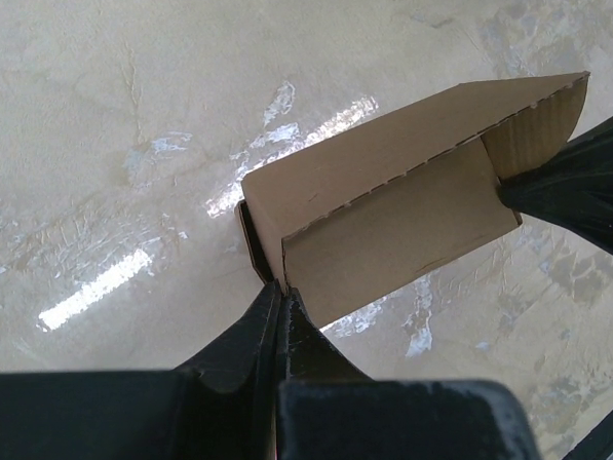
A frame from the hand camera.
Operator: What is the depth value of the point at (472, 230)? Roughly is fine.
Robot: Approx. 17 centimetres
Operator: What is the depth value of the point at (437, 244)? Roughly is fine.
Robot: Approx. 17 centimetres
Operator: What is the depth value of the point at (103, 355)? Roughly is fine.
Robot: Approx. 24 centimetres
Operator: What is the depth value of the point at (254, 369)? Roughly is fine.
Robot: Approx. 7 centimetres
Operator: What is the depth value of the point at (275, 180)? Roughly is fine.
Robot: Approx. 15 centimetres
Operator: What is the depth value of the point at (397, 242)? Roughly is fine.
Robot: Approx. 17 centimetres
